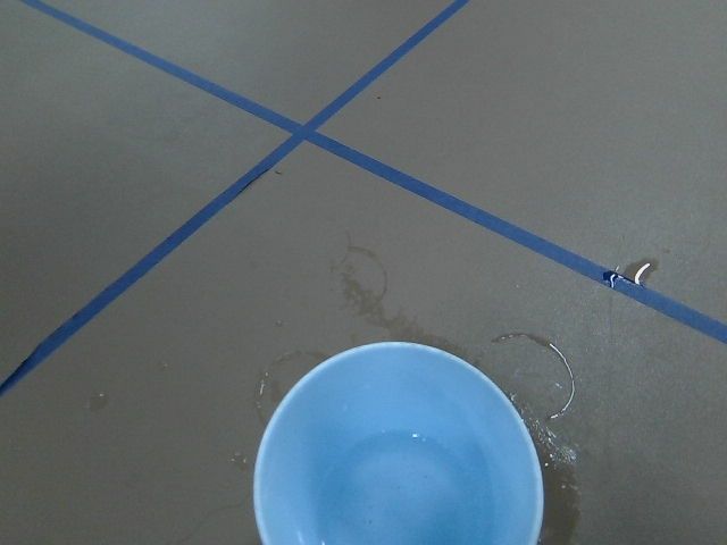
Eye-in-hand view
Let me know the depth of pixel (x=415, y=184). about 12.3 inches
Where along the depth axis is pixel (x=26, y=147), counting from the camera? about 14.3 inches
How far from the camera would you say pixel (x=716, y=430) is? about 8.7 inches
